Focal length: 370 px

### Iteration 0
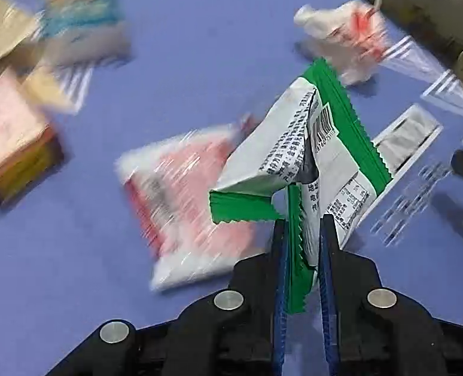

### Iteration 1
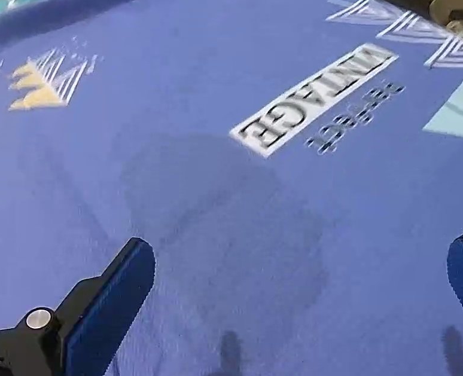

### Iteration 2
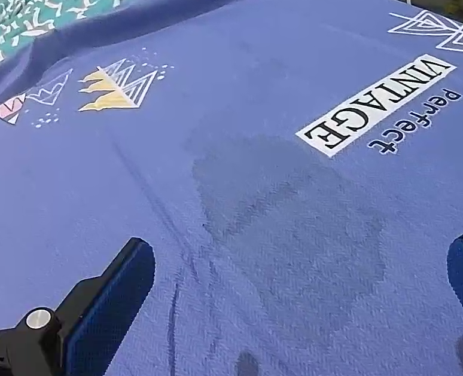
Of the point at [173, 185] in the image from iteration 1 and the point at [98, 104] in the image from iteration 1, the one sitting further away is the point at [98, 104] in the image from iteration 1.
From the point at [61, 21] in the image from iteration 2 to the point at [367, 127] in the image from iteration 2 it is 69.5 centimetres.
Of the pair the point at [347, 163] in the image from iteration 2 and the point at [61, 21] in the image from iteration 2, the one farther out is the point at [61, 21] in the image from iteration 2.
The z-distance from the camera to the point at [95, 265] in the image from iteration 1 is 20.1 centimetres.
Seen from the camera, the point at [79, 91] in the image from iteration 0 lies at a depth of 24.8 centimetres.
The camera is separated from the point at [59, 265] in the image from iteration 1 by 20.2 centimetres.
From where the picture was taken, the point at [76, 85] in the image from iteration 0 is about 25.1 centimetres away.
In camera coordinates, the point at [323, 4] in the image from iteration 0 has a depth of 37.5 centimetres.
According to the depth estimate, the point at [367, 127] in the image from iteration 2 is 25.6 centimetres from the camera.
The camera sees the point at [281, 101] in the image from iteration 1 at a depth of 27.4 centimetres.
